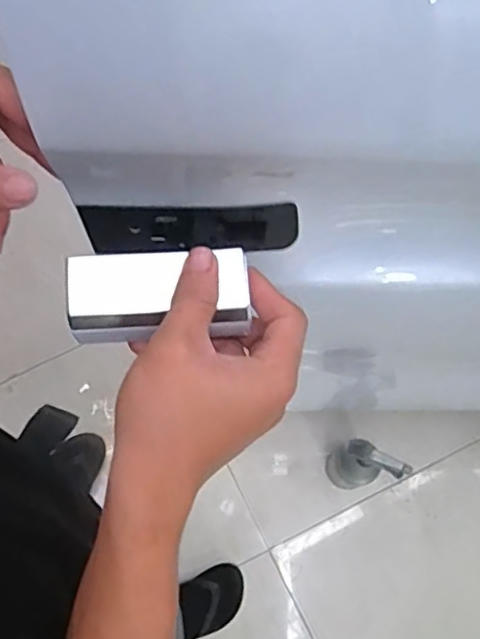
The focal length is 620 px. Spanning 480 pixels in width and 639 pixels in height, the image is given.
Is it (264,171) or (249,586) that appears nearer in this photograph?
(264,171)

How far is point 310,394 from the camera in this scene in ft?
3.689

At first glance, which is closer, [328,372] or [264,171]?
[264,171]

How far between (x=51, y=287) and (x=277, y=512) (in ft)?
2.390

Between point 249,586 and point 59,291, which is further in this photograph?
point 59,291

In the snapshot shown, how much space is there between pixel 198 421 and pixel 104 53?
176 millimetres

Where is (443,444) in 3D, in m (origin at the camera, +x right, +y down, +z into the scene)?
(0.446, 0.276, 1.368)

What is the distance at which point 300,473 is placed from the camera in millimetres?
1332

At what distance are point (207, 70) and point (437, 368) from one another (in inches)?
33.83

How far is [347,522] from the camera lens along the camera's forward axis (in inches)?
50.66

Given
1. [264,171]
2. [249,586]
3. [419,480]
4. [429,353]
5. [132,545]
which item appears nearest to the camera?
[132,545]

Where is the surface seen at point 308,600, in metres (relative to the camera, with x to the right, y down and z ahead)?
(0.152, 0.623, 1.354)

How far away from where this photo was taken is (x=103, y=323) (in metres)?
0.340

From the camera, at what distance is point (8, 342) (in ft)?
4.784

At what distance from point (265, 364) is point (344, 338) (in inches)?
30.75

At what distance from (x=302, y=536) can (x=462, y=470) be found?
15.04 inches

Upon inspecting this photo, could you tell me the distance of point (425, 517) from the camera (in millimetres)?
1338

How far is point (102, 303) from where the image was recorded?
13.37 inches

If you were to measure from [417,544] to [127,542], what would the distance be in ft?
3.887

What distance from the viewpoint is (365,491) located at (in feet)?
4.274

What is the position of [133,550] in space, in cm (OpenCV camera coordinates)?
(-5.0, 10.9, 28.8)

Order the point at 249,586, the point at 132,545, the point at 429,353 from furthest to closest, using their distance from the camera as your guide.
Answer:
the point at 249,586 → the point at 429,353 → the point at 132,545

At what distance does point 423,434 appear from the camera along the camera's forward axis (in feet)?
4.477
